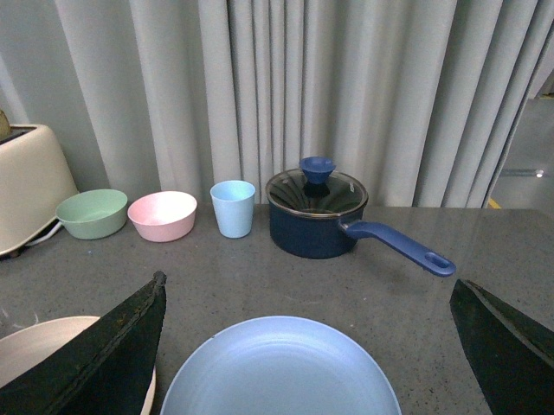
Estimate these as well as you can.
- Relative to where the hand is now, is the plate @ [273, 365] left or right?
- left
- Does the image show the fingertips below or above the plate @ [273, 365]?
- above
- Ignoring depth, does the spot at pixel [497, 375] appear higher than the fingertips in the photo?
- no
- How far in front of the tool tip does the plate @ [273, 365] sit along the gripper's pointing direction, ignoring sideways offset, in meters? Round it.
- approx. 0.17 m
